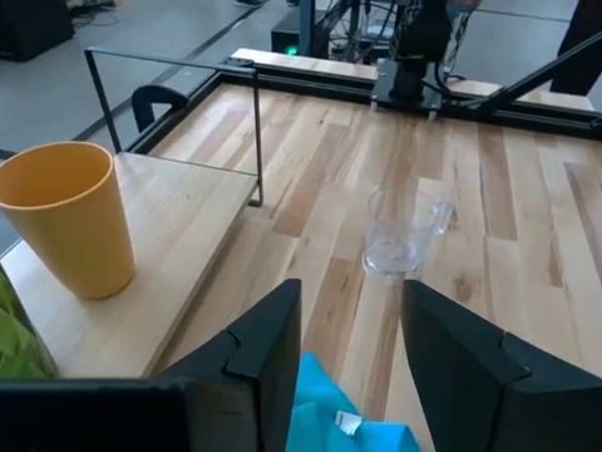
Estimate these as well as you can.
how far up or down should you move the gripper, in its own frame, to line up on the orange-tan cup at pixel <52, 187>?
Move the gripper 1.0 in down.
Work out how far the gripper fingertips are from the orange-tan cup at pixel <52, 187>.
It's 13.0 in.
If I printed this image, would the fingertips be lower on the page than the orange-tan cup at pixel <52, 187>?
Yes.
